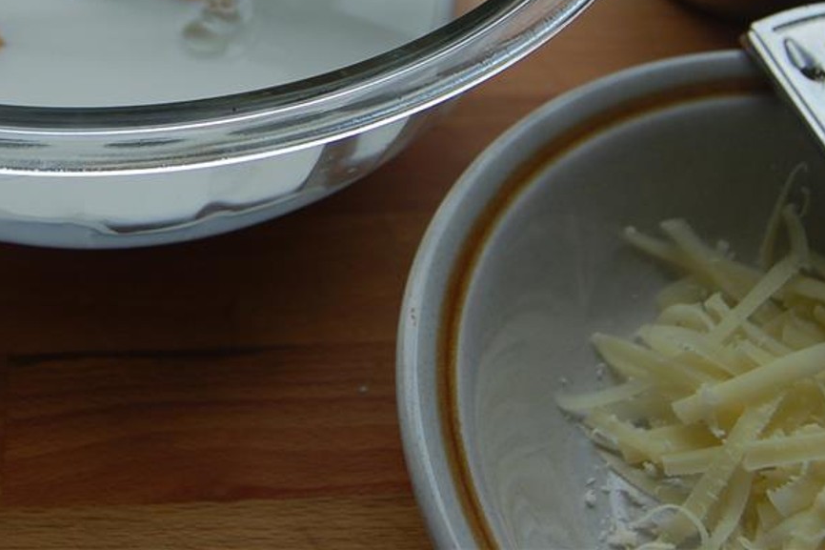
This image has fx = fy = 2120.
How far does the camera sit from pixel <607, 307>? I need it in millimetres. approx. 441 mm
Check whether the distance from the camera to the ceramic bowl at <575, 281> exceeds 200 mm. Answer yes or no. yes
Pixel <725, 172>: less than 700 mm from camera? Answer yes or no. yes
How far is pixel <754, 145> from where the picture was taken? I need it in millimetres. approx. 452 mm
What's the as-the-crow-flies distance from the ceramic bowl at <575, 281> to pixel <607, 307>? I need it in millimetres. approx. 10 mm
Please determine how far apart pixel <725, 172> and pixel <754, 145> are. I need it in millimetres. approx. 8 mm
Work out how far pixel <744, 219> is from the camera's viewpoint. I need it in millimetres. approx. 455 mm
